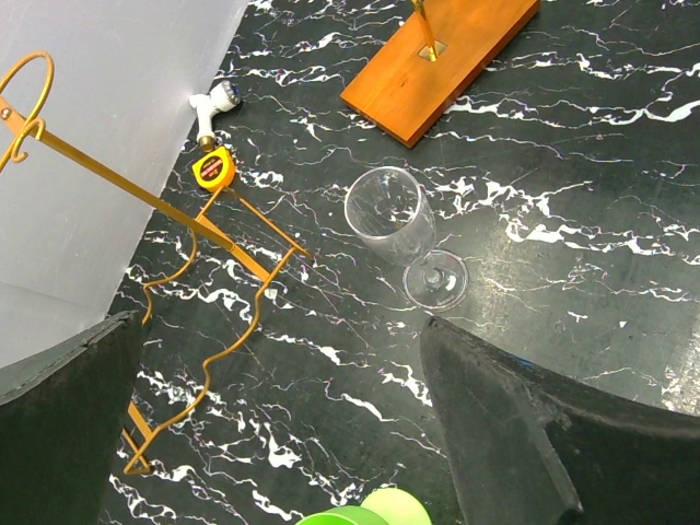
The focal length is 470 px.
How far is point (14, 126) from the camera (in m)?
0.334
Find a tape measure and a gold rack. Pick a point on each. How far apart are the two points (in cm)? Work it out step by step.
Tape measure: pixel (216, 168), depth ≈ 66.7 cm
Gold rack: pixel (26, 126), depth ≈ 31.9 cm
Difference across the image ≈ 8.8 cm
Depth difference = 66.7 - 31.9 = 34.8 cm
Total distance = sqrt(difference across the image^2 + depth difference^2) = sqrt(8.8^2 + 34.8^2) = 35.9 cm
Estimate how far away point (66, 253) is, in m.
0.632
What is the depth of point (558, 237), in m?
0.459
